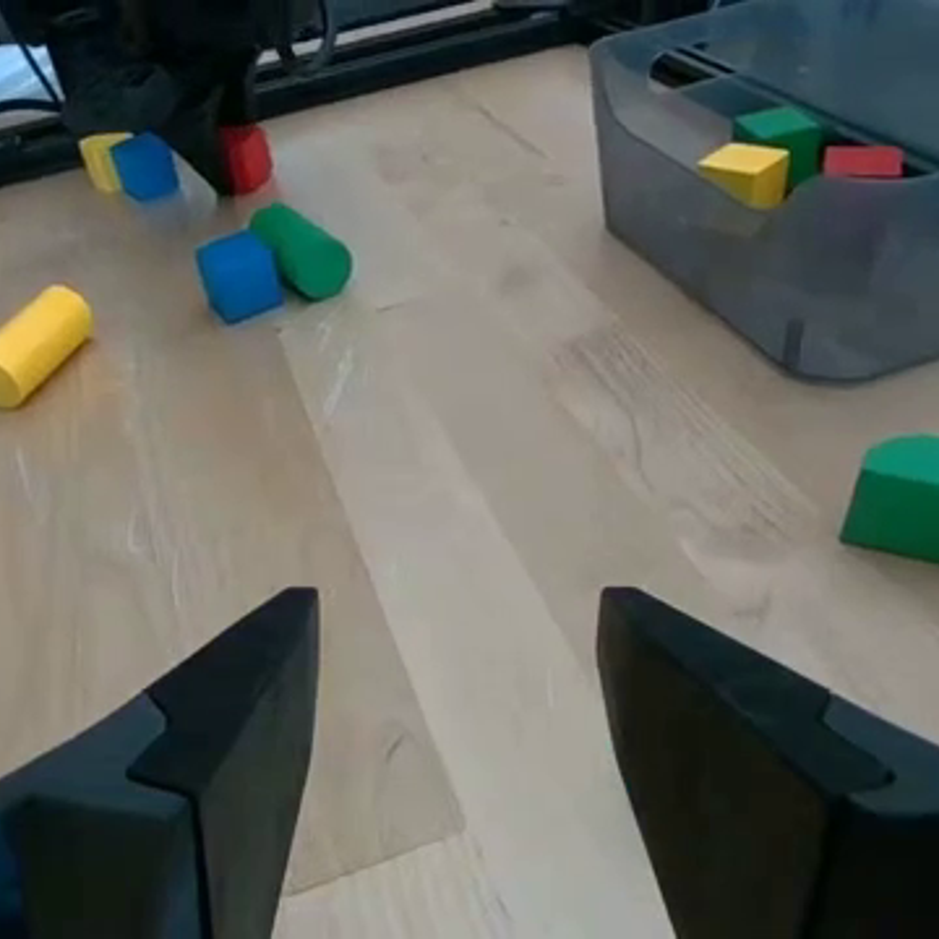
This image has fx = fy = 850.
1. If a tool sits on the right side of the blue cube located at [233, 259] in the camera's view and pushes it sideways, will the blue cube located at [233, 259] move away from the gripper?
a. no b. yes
b. yes
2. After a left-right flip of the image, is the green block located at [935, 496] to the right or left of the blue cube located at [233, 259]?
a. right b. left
b. left
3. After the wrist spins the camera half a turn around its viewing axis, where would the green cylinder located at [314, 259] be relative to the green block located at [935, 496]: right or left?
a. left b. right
b. right
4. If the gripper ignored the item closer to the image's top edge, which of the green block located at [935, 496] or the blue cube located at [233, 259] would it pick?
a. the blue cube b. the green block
b. the green block
